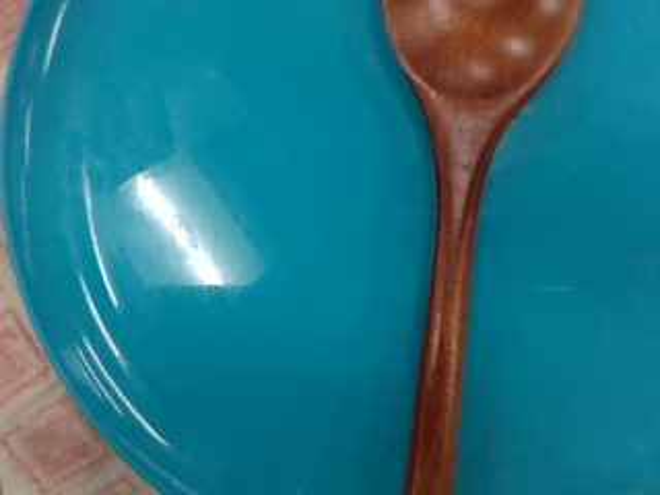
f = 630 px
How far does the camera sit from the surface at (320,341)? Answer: 13.5 centimetres
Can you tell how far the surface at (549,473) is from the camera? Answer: 13.2 centimetres
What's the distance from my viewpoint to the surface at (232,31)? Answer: 13.9 centimetres
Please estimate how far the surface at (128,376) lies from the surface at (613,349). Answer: 10.2 centimetres
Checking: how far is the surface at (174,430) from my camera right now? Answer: 13.3 centimetres
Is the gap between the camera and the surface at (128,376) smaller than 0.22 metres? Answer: yes
